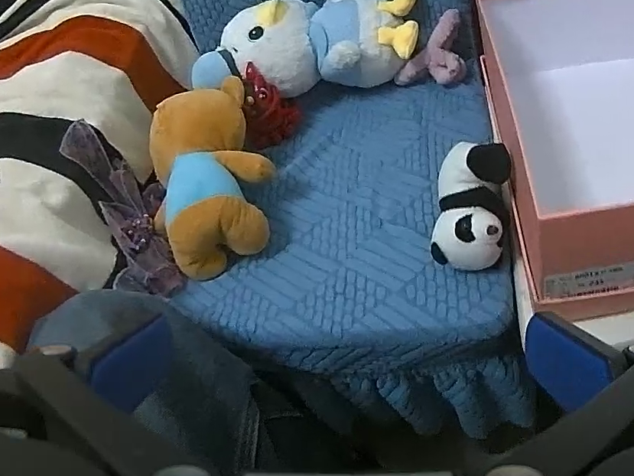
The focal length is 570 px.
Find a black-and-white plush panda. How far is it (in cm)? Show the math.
Location: (469, 231)
Opposite edges: (466, 269), (480, 144)
Size in the image = sqrt((480 - 466)^2 + (269 - 144)^2) = 126 px
Real size: about 10.0 cm
Distance = focal length * real size / size in the image = 570 * 10.0 / 126 = 45.2 cm
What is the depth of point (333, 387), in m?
0.524
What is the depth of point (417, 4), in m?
0.587
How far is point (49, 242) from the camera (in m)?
0.471
